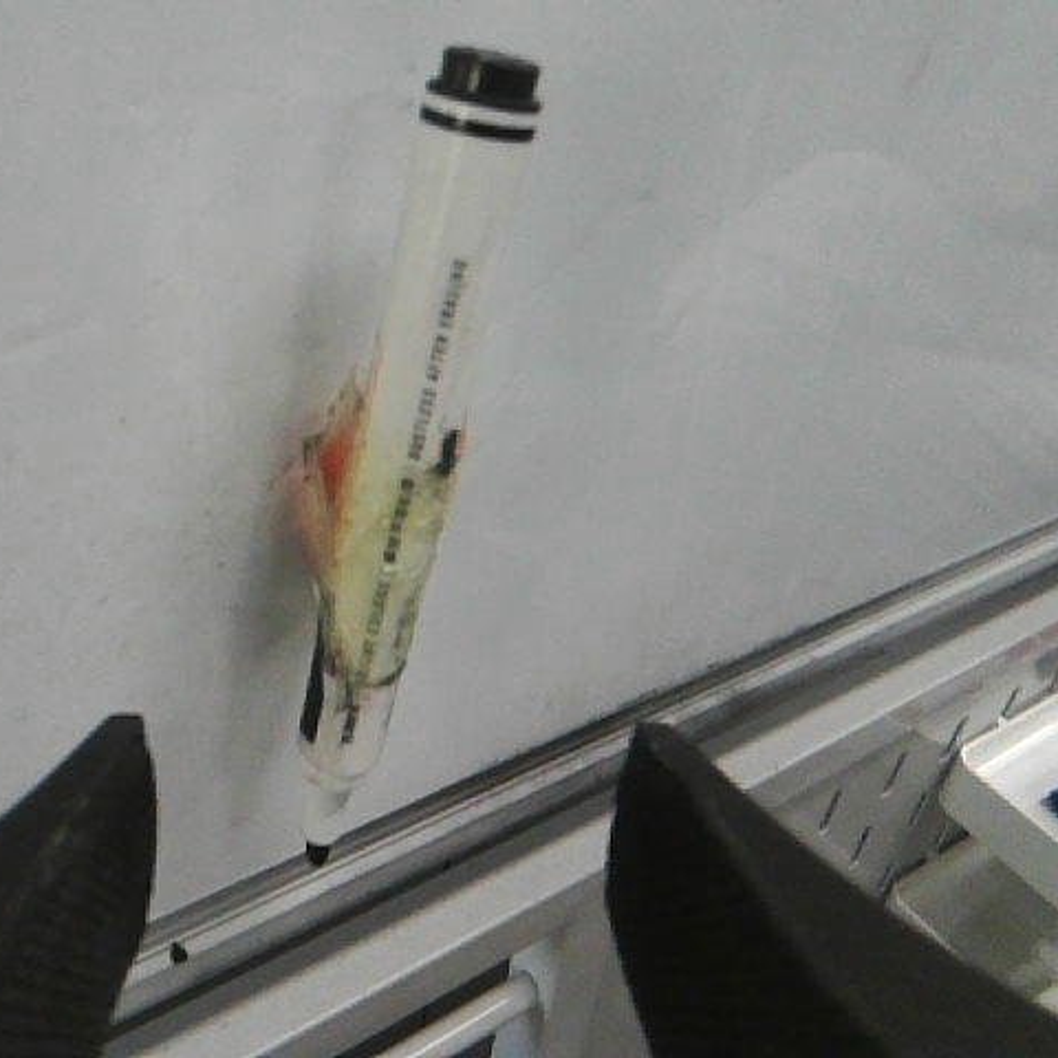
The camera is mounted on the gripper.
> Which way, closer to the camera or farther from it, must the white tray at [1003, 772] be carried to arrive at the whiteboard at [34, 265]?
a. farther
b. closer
b. closer
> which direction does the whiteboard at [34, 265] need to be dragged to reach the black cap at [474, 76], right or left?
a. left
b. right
b. right
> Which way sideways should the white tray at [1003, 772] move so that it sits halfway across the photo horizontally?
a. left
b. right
a. left
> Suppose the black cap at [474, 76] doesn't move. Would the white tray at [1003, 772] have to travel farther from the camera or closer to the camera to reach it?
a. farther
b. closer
b. closer
